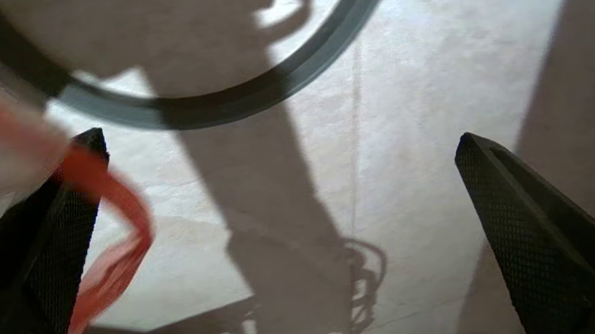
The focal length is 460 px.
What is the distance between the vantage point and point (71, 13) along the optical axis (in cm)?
24.4

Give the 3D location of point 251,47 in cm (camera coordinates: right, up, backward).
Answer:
(-3.1, 7.9, -30.1)

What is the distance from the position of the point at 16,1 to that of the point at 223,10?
0.378ft

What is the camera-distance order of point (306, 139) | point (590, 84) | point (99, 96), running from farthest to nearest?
point (590, 84) > point (306, 139) > point (99, 96)

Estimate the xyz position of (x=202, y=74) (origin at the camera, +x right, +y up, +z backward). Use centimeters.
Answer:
(-6.4, 6.2, -29.9)

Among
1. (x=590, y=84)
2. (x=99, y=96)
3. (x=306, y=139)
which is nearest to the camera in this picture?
(x=99, y=96)

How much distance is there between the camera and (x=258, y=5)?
11.18 inches

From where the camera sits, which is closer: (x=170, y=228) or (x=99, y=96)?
(x=99, y=96)

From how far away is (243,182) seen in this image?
1.236 ft

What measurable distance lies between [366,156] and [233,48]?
167 millimetres

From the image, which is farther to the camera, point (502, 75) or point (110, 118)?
point (502, 75)

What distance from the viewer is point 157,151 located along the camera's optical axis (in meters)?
0.323

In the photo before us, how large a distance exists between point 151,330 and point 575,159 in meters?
0.491

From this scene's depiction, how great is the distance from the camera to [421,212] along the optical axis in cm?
49.6

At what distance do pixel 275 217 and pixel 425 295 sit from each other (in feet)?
0.985

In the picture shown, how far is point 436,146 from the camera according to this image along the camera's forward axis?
0.436m

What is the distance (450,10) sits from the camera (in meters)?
0.342

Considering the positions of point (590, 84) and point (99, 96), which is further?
point (590, 84)

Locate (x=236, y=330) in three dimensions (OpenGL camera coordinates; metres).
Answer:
(-0.070, -0.184, -0.518)

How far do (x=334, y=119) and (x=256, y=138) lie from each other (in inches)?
2.56

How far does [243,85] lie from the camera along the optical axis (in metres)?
0.315

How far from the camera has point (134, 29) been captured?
0.264m

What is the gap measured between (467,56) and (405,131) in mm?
77
